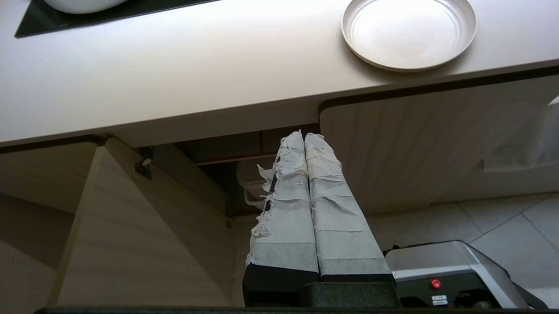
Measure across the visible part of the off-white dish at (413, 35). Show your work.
Actual size ≈ 19.3 cm
Edge pixels: (343, 35), (474, 35)
Size in the image = 474 - 343 = 131 px
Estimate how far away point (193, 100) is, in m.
0.476
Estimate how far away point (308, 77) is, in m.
0.460
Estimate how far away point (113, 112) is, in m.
0.495
